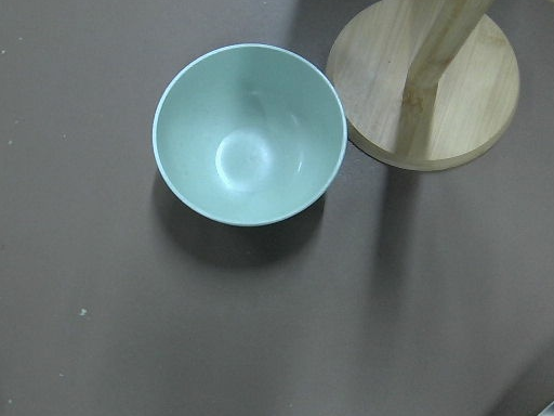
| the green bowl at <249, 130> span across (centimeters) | 13 |
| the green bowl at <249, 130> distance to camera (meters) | 0.39 |
